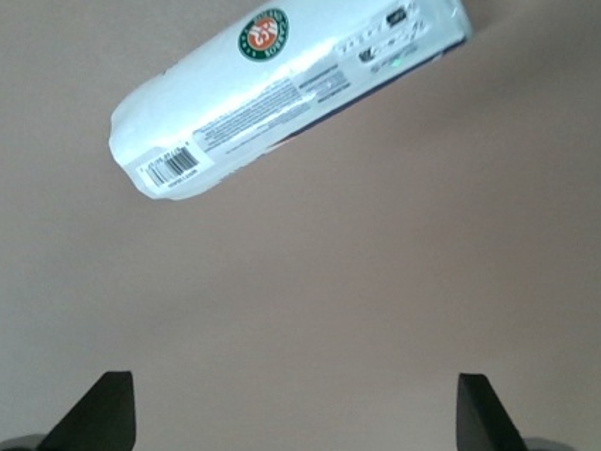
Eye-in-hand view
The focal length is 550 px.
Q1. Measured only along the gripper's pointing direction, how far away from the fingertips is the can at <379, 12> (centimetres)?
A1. 11.5 cm forward.

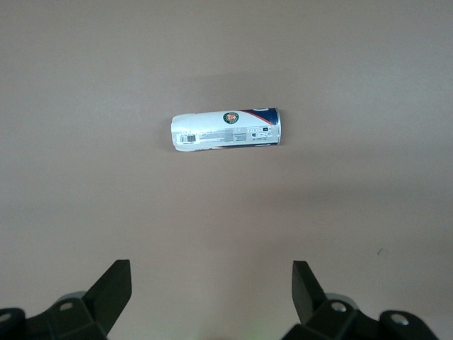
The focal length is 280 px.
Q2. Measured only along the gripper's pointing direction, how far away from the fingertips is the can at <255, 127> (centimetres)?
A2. 37.0 cm forward.

